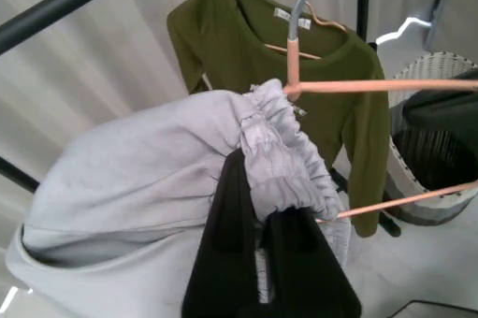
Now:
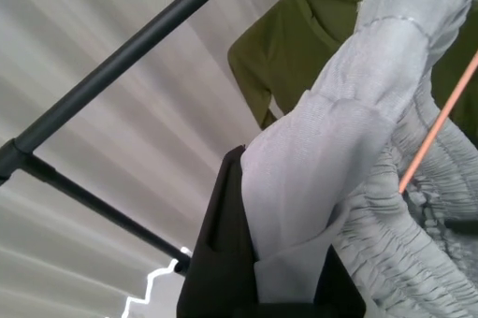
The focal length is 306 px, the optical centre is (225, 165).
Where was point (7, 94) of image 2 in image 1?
out of view
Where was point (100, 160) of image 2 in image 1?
[17, 121]
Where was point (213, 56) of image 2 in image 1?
[147, 23]
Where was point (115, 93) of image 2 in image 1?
[38, 50]
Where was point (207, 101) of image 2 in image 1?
[140, 71]
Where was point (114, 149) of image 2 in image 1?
[34, 110]
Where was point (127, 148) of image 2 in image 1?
[50, 111]
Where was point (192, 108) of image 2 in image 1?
[124, 77]
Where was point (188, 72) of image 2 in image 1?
[122, 38]
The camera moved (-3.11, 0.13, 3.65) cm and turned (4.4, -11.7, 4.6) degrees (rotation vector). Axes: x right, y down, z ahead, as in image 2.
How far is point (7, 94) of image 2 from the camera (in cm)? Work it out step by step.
In image 1: out of view, so can't triangulate
Depth by eye ≈ 89.2 cm
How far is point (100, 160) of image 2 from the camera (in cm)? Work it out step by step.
In image 1: (17, 121)
Lens distortion: small
Corrected for the turn = (17, 121) rotated by (-4.4, 11.7, -4.6) degrees = (97, 161)
Shift in x = 97 − 100 = -3 px, too small to triangulate
Depth by eye ≈ 115.7 cm
